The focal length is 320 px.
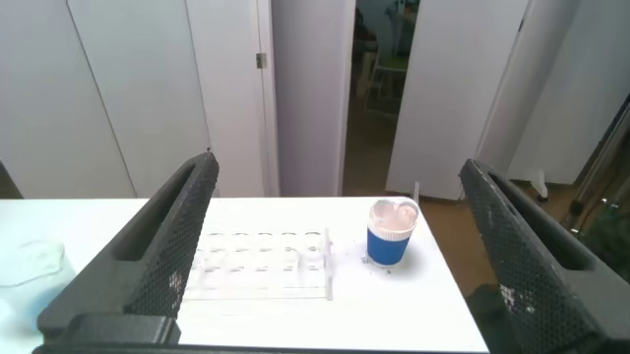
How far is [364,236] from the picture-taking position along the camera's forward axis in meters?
0.582

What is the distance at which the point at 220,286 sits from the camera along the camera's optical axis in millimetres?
484

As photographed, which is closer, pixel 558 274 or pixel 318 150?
pixel 558 274

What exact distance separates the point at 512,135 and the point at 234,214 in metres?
1.664

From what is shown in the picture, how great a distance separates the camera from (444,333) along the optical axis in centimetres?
43.2

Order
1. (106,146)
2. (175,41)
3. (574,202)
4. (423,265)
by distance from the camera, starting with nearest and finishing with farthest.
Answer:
1. (423,265)
2. (574,202)
3. (175,41)
4. (106,146)

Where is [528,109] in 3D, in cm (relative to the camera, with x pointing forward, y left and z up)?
(165.3, -112.5, 37.0)

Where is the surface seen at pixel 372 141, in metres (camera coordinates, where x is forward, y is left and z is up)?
(2.381, -0.447, 0.293)

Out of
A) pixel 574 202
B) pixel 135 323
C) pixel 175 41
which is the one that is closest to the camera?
pixel 135 323

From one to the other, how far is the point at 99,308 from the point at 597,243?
1.758 m

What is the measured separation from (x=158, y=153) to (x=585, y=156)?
2.245 metres

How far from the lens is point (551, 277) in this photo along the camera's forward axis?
0.074m

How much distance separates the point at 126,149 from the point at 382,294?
134.6 cm

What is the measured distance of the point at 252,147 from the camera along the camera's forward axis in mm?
1164

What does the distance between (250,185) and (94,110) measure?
70.0cm

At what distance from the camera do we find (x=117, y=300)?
0.066 meters

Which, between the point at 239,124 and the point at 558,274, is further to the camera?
the point at 239,124

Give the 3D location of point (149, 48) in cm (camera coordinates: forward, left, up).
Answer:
(116.7, 60.2, 48.6)

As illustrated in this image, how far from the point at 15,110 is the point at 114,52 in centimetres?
42.0

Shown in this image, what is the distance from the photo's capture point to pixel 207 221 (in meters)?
0.609

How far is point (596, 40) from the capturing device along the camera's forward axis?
144.9 cm

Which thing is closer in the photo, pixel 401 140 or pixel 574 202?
pixel 574 202

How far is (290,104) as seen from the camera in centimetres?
127.9
